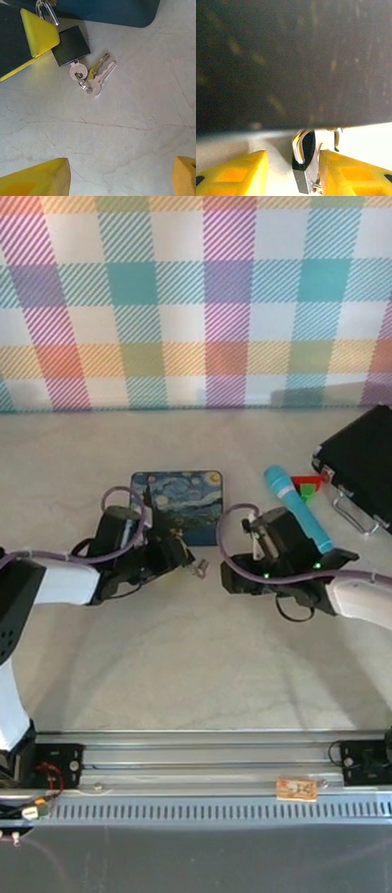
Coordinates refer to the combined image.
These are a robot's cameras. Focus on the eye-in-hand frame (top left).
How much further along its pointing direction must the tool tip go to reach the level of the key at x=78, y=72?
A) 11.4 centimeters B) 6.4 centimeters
A)
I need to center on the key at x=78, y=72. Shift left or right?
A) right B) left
B)
